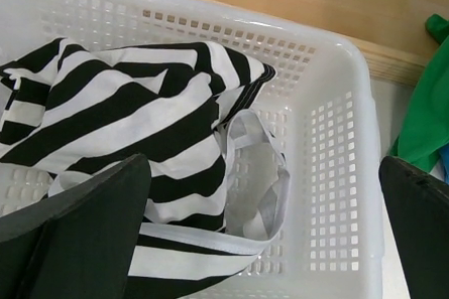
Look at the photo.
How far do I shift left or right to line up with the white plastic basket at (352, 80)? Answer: Right 3.0 in
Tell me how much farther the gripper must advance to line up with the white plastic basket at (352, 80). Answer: 7.4 in
